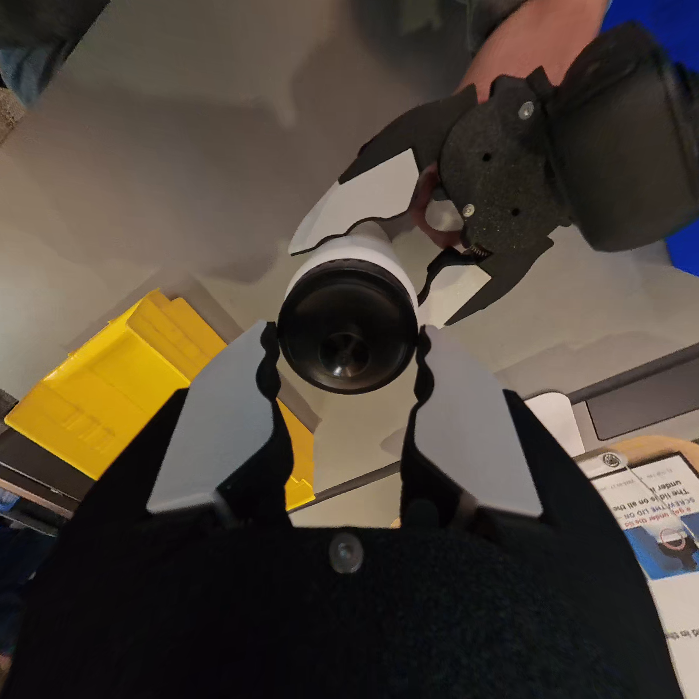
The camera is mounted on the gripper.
Weighing the spot at pixel (629, 660) against the spot at pixel (659, 304) for camera distance, the nearer is the spot at pixel (629, 660).
A string stretched from the spot at pixel (286, 438) to the spot at pixel (576, 313) would measure 0.392 m.
Of the two, the spot at pixel (576, 313) and the spot at pixel (580, 192), the one nearest the camera is the spot at pixel (580, 192).
The spot at pixel (153, 209) is at a depth of 0.301 m.
The vector from the spot at pixel (580, 192) to the spot at pixel (350, 235) has a length of 0.119 m.
Compared with the spot at pixel (286, 438), the spot at pixel (350, 235) is farther from the lens by 0.099 m.
